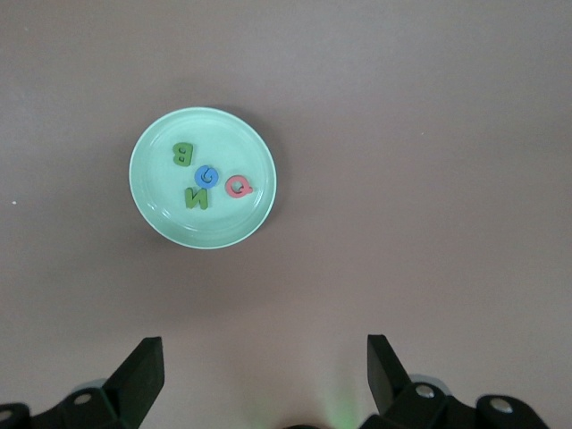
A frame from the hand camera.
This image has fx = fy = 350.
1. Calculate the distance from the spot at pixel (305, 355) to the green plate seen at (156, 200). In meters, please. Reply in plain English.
The green plate seen at (156, 200) lies at a distance from the spot at pixel (305, 355) of about 0.365 m.
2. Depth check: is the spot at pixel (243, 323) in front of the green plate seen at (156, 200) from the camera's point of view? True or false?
false
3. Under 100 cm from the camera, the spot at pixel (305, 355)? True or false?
true
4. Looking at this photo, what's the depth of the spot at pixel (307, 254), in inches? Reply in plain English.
The camera sees the spot at pixel (307, 254) at a depth of 21.4 in.
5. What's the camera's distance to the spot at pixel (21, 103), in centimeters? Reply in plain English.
Along the camera's viewing axis, the spot at pixel (21, 103) is 44.8 cm out.
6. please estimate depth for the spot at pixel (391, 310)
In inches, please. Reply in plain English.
Seen from the camera, the spot at pixel (391, 310) lies at a depth of 23.2 in.
